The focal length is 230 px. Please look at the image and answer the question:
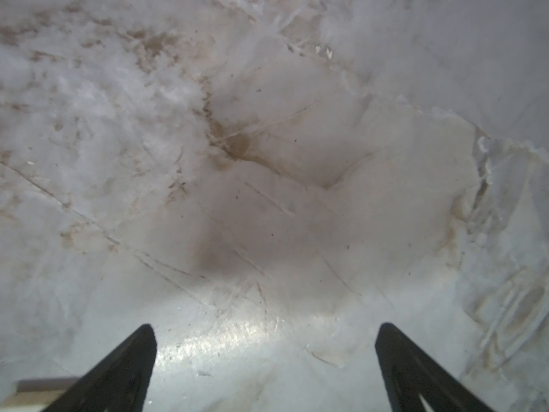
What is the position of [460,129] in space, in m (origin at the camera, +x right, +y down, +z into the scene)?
(0.099, -0.038, 0.126)

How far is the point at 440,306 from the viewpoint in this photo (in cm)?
13.3

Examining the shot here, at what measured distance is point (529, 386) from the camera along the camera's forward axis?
0.141 meters

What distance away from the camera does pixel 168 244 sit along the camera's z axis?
120 millimetres

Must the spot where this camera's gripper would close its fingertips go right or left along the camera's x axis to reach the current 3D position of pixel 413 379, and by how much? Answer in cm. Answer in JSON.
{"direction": "right", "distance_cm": 4.6}

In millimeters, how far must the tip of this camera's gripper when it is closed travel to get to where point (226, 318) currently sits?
39

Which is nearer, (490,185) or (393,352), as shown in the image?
(393,352)

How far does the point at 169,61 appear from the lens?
0.369 feet

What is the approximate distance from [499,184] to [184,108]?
172 mm

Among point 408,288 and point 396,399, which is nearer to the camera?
point 396,399

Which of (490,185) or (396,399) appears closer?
(396,399)

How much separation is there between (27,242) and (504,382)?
27.4 cm

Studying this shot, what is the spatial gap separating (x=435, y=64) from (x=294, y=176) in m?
0.091

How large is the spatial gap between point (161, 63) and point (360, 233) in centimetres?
13.0

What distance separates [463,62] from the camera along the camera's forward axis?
0.123 m

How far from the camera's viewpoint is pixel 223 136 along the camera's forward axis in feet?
0.385

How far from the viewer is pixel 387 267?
0.423 ft

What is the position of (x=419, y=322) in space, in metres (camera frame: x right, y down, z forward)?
(0.081, 0.061, 0.133)

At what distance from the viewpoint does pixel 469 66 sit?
123 mm

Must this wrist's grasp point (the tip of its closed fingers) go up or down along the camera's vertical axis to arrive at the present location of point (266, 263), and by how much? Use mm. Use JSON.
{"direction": "up", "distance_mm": 22}

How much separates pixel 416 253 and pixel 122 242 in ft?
0.516

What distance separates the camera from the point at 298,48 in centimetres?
11.6

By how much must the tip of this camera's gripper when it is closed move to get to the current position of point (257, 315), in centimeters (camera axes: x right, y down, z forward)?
(-0.7, 0.5, 3.1)

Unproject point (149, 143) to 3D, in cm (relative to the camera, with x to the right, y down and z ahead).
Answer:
(-6.3, -2.9, 11.5)
